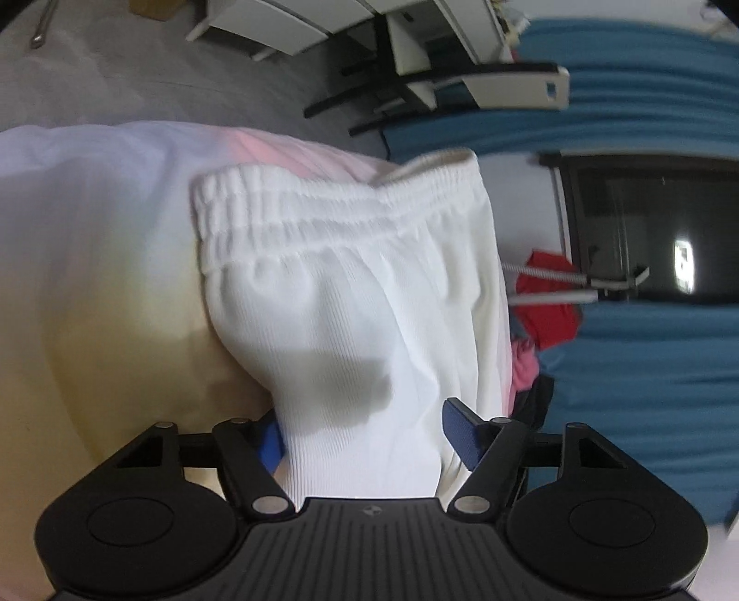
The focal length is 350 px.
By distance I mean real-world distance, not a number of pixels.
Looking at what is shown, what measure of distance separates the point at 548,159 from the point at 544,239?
446 millimetres

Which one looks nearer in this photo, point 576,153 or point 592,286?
point 592,286

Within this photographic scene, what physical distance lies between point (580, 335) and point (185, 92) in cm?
204.5

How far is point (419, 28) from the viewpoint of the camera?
1316 mm

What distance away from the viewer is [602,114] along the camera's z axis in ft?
4.12

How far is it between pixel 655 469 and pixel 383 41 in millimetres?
2698

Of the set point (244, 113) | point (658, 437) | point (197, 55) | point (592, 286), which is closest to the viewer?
point (197, 55)

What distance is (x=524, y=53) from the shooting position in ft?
4.31

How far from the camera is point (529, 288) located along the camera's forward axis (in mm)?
1458

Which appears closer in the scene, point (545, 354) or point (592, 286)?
point (592, 286)

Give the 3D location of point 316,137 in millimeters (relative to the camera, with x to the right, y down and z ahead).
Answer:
(-248, -779, 1298)

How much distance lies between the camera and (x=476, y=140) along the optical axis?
159.4 centimetres

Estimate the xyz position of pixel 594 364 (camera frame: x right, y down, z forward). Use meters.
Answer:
(1.225, 0.234, 1.646)

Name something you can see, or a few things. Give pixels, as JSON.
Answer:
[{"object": "white pants", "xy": [351, 296]}, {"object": "pastel bed", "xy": [93, 259]}]

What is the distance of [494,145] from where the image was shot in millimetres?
1569

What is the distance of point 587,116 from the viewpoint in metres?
1.30

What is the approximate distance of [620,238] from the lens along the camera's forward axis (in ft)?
5.09

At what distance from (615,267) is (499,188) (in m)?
0.81
